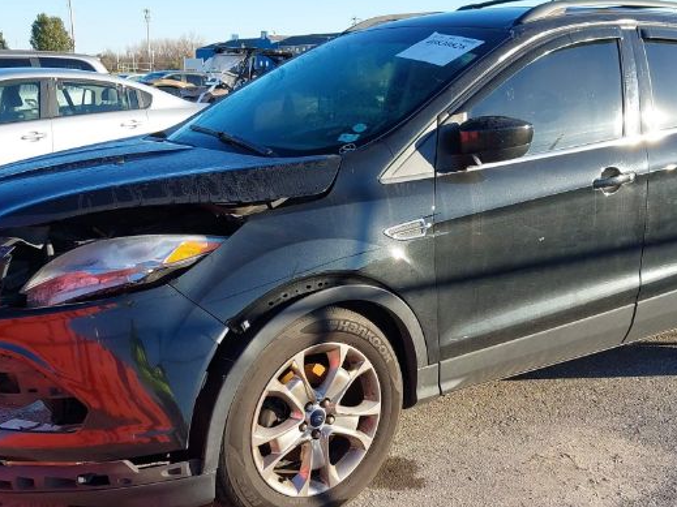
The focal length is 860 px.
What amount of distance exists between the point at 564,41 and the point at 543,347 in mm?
1365

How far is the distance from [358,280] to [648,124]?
1.78 m

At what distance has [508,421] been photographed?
13.5ft

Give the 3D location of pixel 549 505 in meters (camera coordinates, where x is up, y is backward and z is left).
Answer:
(-0.99, -3.30, -0.83)

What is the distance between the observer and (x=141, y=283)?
111 inches

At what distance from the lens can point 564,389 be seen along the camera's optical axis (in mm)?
4531

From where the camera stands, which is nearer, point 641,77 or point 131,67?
point 641,77

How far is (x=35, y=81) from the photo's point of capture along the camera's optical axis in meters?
9.12

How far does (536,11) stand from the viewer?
389 centimetres

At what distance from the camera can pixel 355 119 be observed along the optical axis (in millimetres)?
3657

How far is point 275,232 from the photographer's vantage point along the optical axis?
3031mm

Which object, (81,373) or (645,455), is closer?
(81,373)

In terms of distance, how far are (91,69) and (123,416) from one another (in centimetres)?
983

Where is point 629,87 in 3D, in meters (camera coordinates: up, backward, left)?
(0.78, -3.98, -1.36)

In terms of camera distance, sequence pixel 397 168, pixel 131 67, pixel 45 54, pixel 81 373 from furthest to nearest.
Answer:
pixel 131 67
pixel 45 54
pixel 397 168
pixel 81 373

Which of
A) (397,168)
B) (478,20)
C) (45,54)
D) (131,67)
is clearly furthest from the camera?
(131,67)

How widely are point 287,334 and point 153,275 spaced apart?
19.9 inches

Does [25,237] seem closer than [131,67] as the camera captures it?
Yes

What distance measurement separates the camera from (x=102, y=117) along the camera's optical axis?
30.6ft

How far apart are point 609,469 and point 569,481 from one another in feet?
0.76

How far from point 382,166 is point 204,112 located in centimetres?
153

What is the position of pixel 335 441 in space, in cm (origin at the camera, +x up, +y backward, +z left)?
(-74, -337, 1)

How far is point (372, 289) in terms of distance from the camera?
3180mm
